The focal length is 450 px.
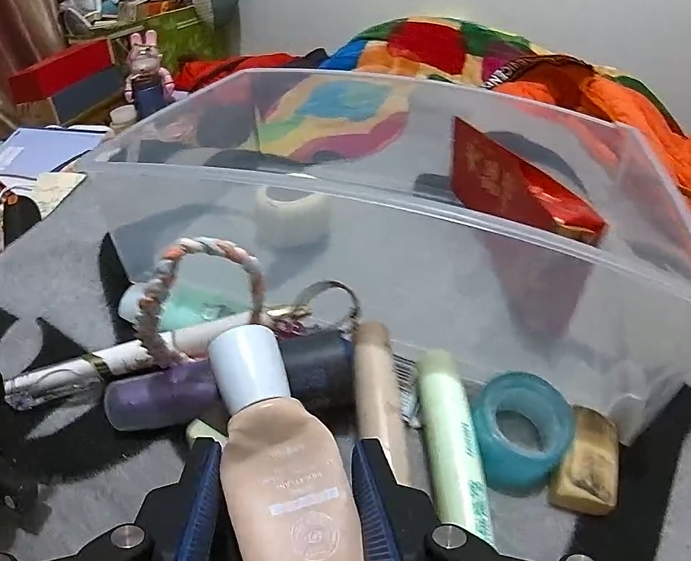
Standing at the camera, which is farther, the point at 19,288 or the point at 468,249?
the point at 19,288

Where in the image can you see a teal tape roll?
[521,433]

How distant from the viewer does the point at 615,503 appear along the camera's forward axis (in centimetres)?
13.1

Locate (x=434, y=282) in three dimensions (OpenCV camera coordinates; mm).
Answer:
(30, 0, 149)

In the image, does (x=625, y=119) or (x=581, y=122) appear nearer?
(x=581, y=122)

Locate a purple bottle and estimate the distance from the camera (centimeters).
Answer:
[161,397], 13.9 centimeters

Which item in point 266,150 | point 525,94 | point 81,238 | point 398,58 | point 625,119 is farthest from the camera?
point 398,58

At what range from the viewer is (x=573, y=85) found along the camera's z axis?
1.527 ft

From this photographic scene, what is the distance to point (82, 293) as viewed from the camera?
0.210m

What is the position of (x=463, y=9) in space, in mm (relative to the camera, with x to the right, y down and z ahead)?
(474, -1030, 1432)

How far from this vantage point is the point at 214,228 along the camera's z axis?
169 mm

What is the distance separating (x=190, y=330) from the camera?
0.165 meters

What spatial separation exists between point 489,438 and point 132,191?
6.57 inches

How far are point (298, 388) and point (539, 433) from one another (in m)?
0.091

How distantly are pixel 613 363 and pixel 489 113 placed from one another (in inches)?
6.77

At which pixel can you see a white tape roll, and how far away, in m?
[292,214], 0.152 m

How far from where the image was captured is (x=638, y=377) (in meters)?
0.135

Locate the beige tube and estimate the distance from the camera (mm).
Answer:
(292,499), 96 mm

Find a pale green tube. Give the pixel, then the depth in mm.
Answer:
(456, 441), 135 mm

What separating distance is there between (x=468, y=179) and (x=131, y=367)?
20.4 cm

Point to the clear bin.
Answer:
(436, 201)

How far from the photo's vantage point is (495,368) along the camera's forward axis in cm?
16.1

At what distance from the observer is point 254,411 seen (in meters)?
0.110
